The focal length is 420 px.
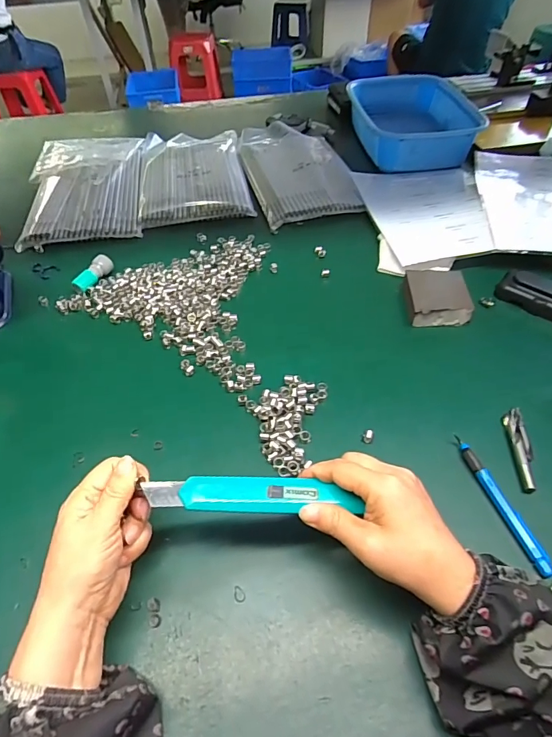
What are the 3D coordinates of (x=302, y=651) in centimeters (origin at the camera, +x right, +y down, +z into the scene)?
(1.8, 20.0, 29.7)

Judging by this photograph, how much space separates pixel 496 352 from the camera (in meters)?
0.482

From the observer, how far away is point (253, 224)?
2.212ft

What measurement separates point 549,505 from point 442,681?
177 millimetres

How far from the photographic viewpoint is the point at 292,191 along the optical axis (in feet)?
2.291

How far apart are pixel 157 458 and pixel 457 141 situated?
29.01 inches

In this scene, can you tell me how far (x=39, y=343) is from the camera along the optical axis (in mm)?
517

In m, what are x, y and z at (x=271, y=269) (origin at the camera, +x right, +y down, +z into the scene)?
(-0.006, -0.140, 0.589)

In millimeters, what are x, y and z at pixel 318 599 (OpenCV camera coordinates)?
(32, 174, 317)

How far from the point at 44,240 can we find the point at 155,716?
2.043 ft

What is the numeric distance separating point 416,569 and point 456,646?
0.049m

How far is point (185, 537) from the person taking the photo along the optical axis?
350 mm

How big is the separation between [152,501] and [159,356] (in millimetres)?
225

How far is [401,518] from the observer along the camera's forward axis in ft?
0.855

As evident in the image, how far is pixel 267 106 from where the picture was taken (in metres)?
1.044

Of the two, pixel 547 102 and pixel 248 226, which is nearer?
pixel 248 226

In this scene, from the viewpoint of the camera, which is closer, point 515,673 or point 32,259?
point 515,673

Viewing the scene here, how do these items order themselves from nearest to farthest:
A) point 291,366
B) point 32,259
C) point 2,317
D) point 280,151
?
point 291,366
point 2,317
point 32,259
point 280,151

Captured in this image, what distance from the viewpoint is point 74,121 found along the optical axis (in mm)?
998

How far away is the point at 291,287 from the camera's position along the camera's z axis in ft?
1.883

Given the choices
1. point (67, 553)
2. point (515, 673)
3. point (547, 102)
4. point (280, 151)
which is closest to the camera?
point (515, 673)

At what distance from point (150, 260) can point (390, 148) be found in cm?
47.0

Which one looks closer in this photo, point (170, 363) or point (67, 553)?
point (67, 553)
